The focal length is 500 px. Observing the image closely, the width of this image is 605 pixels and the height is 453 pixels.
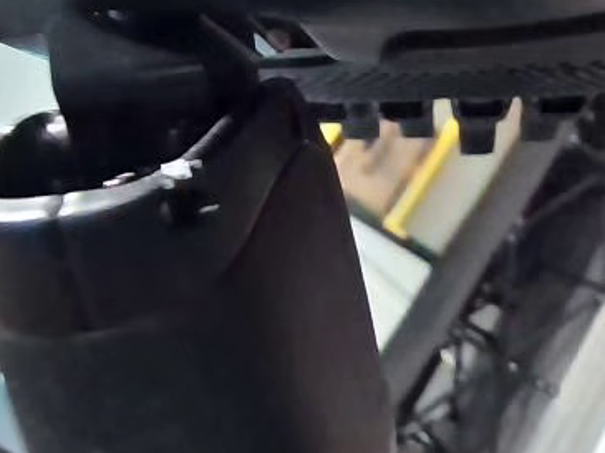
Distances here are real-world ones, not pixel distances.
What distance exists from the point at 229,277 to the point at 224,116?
0.02m

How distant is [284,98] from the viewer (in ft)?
0.22

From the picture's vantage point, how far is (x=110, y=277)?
5.3cm

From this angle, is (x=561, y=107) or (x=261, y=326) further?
(x=561, y=107)

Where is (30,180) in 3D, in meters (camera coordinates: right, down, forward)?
(-0.031, -0.006, 0.065)

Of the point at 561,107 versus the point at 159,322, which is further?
the point at 561,107

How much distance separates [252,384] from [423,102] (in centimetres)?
5.7

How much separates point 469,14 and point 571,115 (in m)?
0.05

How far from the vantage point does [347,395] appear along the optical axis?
7.8 centimetres

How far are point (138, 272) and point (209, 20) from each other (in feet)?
0.10

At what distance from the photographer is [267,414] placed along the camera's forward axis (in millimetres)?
62

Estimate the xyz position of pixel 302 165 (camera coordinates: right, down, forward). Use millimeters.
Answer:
(0, -8, 69)

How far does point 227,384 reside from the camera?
0.06 meters

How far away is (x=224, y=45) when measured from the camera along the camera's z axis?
0.207ft

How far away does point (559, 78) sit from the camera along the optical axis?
7.0cm

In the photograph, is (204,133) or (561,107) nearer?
(204,133)

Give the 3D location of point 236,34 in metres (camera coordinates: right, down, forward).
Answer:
(-0.009, -0.025, 0.066)

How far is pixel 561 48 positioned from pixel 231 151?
0.04 m

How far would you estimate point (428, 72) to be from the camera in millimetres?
70

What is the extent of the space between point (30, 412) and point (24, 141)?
0.03 metres

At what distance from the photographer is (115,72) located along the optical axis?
61mm
